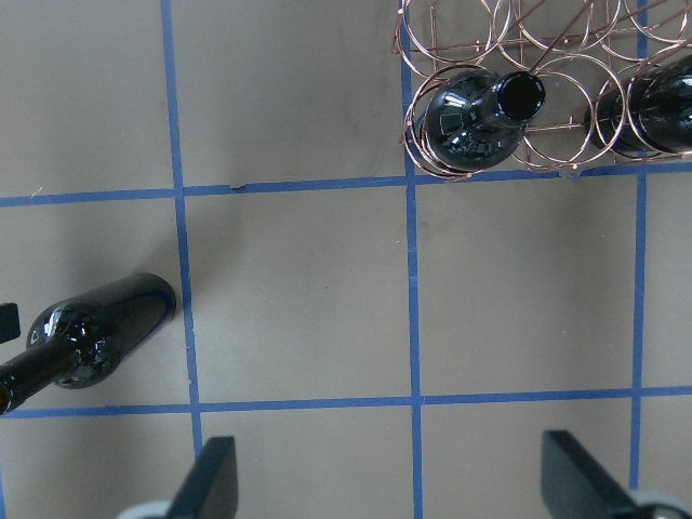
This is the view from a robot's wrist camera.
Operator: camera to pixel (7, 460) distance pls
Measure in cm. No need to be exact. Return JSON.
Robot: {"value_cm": 57}
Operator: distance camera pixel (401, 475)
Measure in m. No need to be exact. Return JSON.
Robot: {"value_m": 0.56}
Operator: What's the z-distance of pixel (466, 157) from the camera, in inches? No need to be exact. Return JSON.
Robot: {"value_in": 14}
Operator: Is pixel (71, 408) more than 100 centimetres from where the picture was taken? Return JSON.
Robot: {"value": false}
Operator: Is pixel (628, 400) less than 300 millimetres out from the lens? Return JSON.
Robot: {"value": false}
